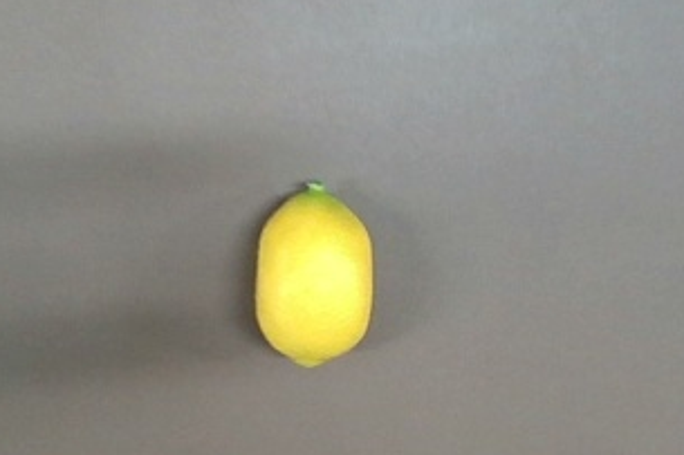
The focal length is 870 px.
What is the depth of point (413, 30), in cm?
44.8
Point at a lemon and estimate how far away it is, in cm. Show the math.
Location: (315, 247)
Opposite edges: (315, 182), (315, 364)
Size in pixels = 364 - 182 = 182 px
Physical size ≈ 9.0 cm
Distance from the camera = focal length × physical size / size in pixels = 870 × 9.0 / 182 = 43.0 cm
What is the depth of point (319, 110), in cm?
45.3
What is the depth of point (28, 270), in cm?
46.1
